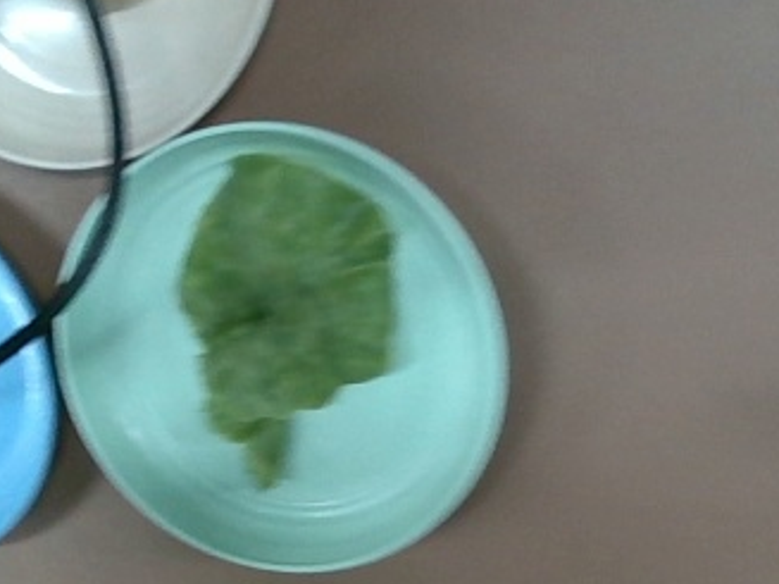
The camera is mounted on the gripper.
Estimate the true distance between the leaf at (284, 270) and the mint green plate at (387, 461). Measure in cm. Leave out the unit.
9.3
Is the leaf at (284, 270) more than 5 centimeters wide, edge to edge?
Yes.
is the mint green plate at (387, 461) thinner than 10 centimeters across
No.
